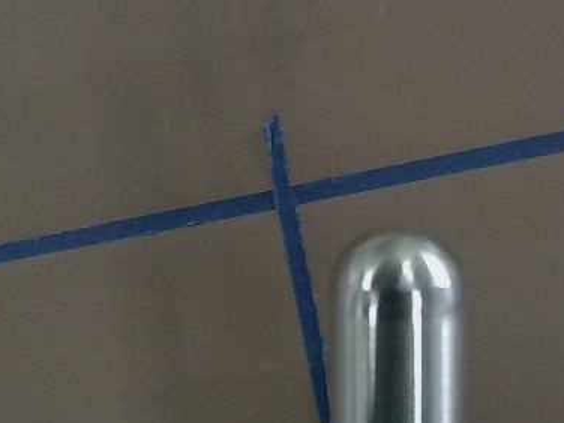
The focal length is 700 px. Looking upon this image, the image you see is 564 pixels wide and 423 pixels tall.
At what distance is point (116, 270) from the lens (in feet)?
1.187

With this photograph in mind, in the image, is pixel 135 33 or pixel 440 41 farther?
pixel 135 33

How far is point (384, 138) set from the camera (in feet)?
1.098

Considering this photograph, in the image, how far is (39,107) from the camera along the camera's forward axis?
37.4 cm

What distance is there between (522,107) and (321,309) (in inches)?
5.36

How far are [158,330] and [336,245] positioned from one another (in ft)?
0.327

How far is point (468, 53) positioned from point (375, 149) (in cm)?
6.4

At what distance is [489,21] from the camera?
1.069 ft

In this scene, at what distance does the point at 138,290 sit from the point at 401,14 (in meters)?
0.189

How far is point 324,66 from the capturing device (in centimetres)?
34.2

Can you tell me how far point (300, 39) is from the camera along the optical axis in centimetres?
34.5

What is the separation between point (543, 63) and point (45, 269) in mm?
268

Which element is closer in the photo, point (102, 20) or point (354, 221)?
point (354, 221)

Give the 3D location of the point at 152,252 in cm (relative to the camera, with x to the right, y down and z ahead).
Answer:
(-6.5, 2.1, 35.8)

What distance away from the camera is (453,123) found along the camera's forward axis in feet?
1.075

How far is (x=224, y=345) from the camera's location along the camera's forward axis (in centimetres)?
34.8

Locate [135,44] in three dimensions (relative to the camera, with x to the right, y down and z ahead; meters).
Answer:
(-0.074, -0.085, 0.364)

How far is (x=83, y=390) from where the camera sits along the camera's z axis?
363mm

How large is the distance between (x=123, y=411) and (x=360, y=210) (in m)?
0.156

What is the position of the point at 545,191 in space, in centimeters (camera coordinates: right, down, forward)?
(12.3, -1.0, 31.8)
